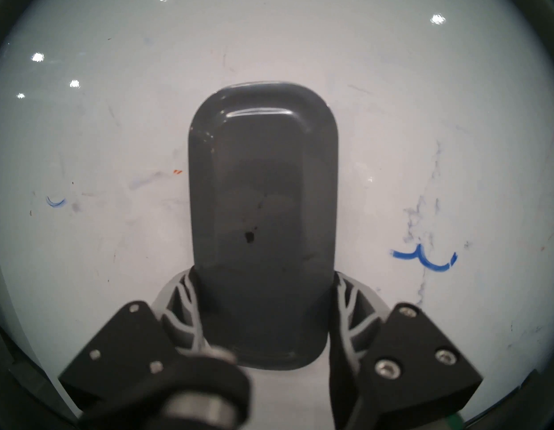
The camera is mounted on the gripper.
The picture puts point 97,77 at a depth of 9.6 cm.
The distance between the lens and point 156,153 is 10.4 cm.
The direct distance between point 131,72 and point 97,77 works out to 2.5 cm.
Measured in 3D, the distance from point 126,21 to point 419,261 is 20.3 cm.
The z-distance from the camera to point 155,52 is 9.2 cm.
The camera sees point 184,309 at a depth of 8.2 cm.
The estimated distance from point 155,52 to point 184,309 is 12.2 cm.
